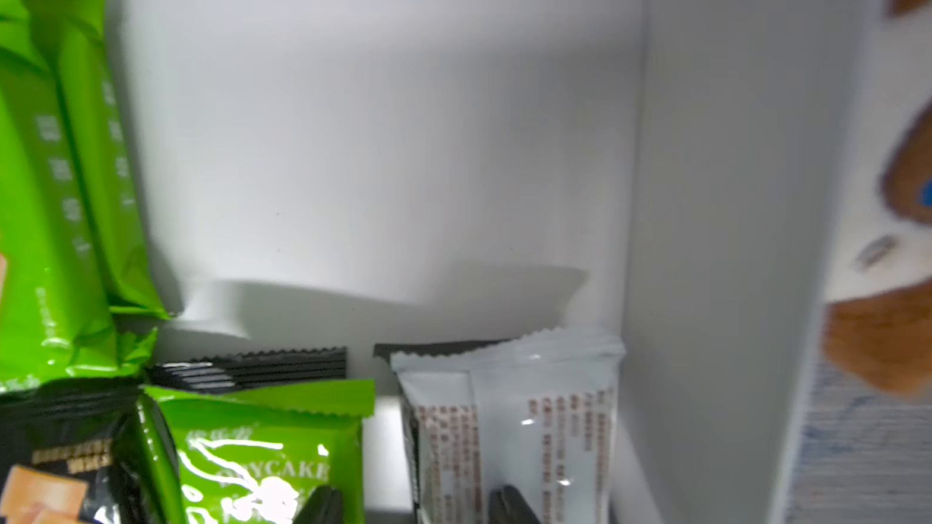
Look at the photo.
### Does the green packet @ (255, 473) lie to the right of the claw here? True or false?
False.

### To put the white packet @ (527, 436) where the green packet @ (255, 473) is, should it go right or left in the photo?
Left.

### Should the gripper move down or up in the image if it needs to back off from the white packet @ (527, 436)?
Down.

